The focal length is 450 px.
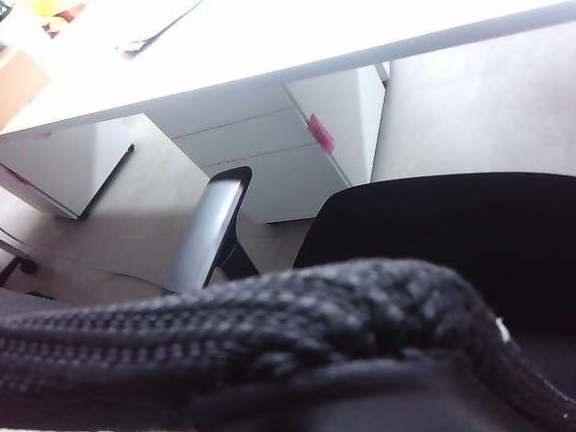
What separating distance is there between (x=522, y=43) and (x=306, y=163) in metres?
1.00

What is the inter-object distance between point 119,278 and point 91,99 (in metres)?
1.43

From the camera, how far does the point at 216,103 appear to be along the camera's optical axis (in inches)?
46.54

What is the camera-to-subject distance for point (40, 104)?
3.653ft

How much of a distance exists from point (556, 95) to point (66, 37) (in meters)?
1.55

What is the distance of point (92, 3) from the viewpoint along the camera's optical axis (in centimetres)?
155.5

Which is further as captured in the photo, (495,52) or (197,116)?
(495,52)

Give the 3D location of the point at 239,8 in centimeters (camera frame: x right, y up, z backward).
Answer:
(-8.7, 37.5, -81.6)

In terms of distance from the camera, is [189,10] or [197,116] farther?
[197,116]

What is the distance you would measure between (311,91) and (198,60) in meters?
0.49

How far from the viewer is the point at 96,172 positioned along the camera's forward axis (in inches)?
109.21

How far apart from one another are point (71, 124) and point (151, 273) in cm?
122.0

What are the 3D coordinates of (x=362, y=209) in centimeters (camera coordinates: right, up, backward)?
(12.4, 1.1, -74.4)

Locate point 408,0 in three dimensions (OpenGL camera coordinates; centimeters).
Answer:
(14.8, 26.4, -54.8)

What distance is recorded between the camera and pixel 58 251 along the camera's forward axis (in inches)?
104.15

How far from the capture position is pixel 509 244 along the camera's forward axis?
0.65m

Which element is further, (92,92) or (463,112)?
(463,112)

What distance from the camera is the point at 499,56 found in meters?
1.65

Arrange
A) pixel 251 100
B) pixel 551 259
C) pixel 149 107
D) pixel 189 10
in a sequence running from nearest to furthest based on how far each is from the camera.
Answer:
pixel 551 259
pixel 149 107
pixel 189 10
pixel 251 100

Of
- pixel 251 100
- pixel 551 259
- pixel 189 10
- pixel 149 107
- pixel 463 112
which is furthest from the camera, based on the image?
pixel 463 112

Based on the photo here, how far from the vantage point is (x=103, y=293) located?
2.19 meters

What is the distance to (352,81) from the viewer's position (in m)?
1.48

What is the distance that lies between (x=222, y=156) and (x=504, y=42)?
3.808 ft
